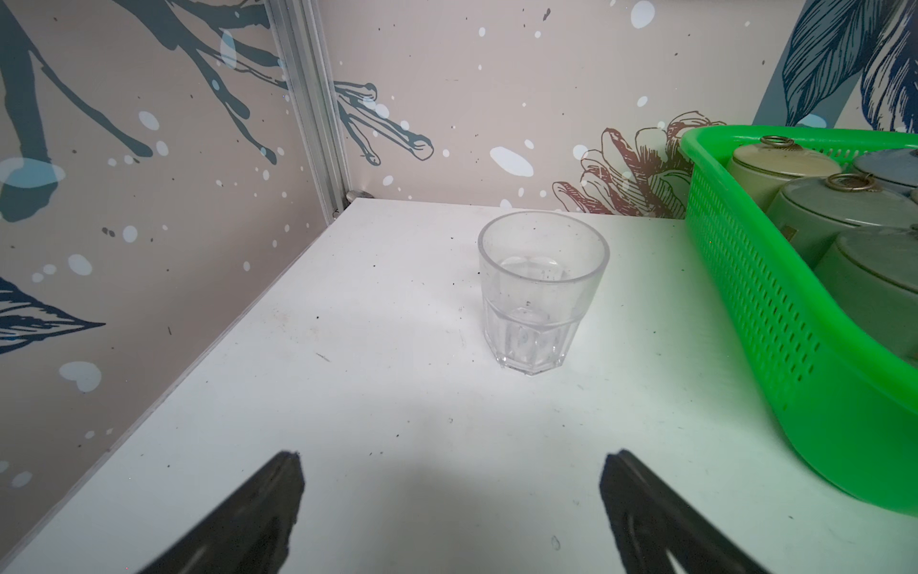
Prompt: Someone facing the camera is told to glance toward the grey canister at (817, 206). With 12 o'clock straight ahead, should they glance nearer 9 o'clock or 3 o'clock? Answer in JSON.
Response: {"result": "9 o'clock"}

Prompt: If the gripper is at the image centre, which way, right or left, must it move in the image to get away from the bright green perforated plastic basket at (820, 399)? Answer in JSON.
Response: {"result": "left"}

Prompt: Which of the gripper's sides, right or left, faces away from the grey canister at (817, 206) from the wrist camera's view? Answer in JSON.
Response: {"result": "left"}

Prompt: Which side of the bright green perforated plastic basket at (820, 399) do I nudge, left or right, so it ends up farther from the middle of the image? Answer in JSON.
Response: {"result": "left"}

